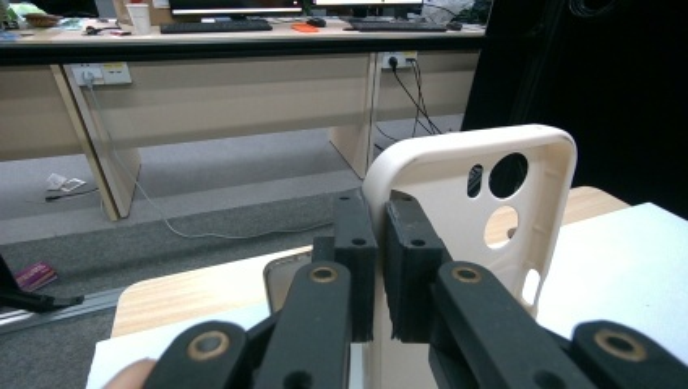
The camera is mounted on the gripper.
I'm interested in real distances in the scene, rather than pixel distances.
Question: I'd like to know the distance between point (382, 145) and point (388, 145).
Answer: approx. 41 mm

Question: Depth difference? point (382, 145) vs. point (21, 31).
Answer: approx. 1028 mm

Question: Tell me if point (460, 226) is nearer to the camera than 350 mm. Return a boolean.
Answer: true

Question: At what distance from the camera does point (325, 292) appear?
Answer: approx. 65 mm

